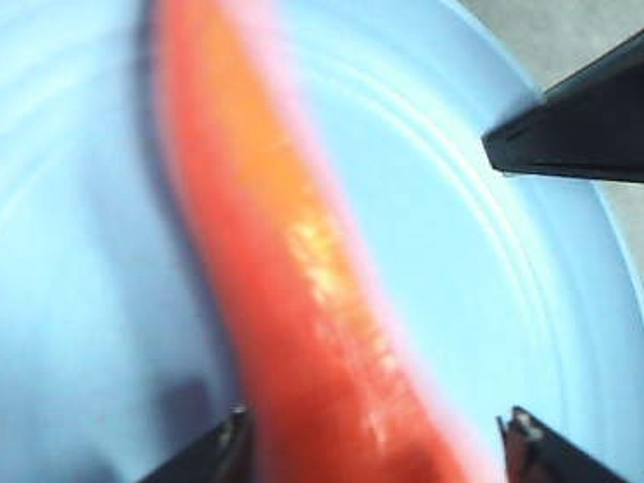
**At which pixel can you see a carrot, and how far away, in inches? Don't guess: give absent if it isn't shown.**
column 318, row 330, 6.5 in

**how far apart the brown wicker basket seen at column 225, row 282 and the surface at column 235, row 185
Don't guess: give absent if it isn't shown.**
absent

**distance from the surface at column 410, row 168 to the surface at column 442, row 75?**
1.0 in

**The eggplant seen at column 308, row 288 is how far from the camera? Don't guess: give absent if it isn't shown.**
absent

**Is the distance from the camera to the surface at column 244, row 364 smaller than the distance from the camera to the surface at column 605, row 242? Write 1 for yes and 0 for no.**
1

